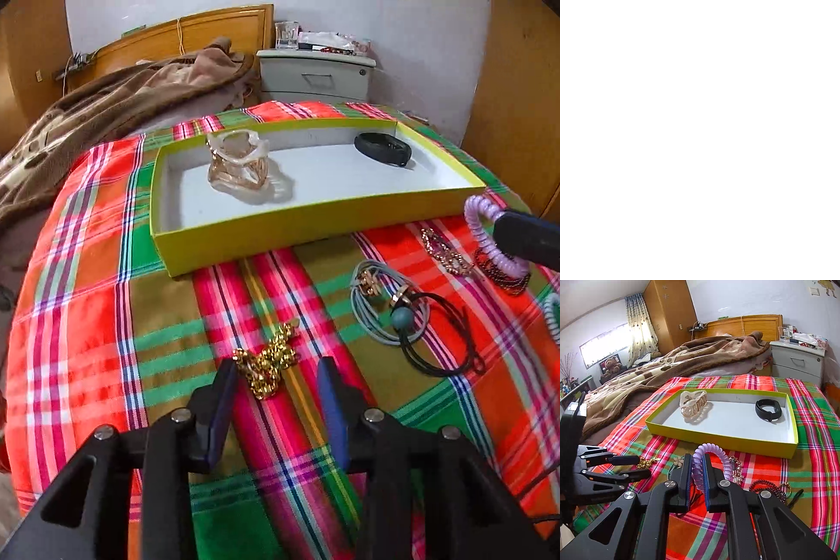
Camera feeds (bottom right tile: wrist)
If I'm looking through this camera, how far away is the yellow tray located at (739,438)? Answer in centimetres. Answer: Around 17.4 cm.
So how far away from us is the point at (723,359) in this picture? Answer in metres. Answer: The depth is 0.679 m.
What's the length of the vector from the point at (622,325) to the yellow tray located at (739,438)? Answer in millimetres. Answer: About 2962 mm apart.
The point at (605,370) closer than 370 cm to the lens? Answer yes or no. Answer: Yes
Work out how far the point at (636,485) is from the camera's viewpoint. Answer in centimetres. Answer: I'd say 17.9 cm.
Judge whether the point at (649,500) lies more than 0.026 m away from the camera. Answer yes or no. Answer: Yes
